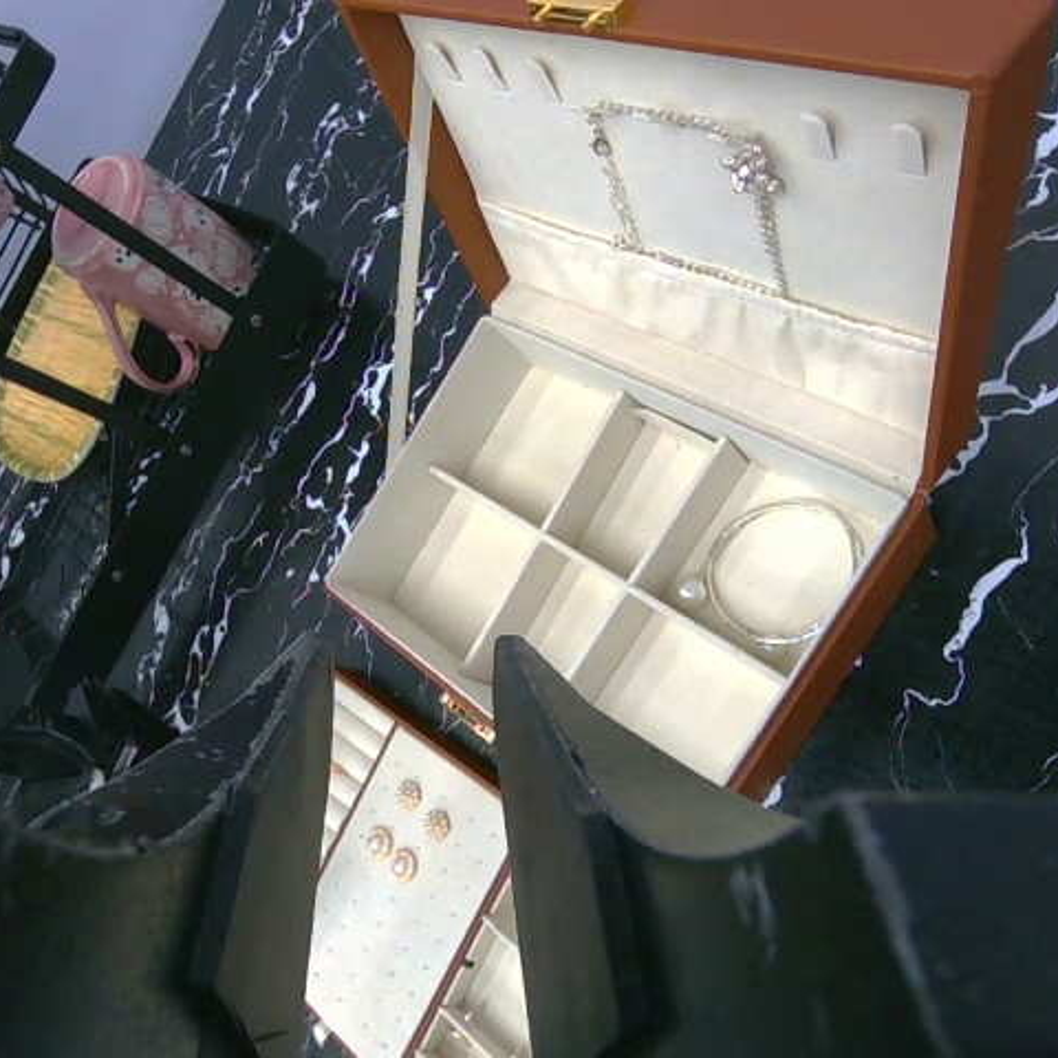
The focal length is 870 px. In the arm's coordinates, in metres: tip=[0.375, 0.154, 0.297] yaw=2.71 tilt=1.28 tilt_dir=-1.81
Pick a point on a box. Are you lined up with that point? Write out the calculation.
Box: pixel (728, 214)
Spot straight below the gripper: (730, 758)
Offset right in the image ≈ 0.043 m
Offset up in the image ≈ 0.172 m
Image right, in the arm's axes = (cos(yaw), sin(yaw)) = (cos(2.71), sin(2.71)) = (-0.908, 0.418)
Image up, in the arm's axes = (-sin(yaw), cos(yaw)) = (-0.418, -0.908)
Move = offset right × image right + offset up × image up = 0.043 × (-0.908, 0.418) + 0.172 × (-0.418, -0.908) = (-0.111, -0.138) m
New position = tip + move = (0.375, 0.154) + (-0.111, -0.138) = (0.264, 0.016) m
Distance to move = √((-0.111)² + (-0.138)²) = 0.177 m
Lined up (within 0.02 m)? 0.177 ≥ 0.02, so no
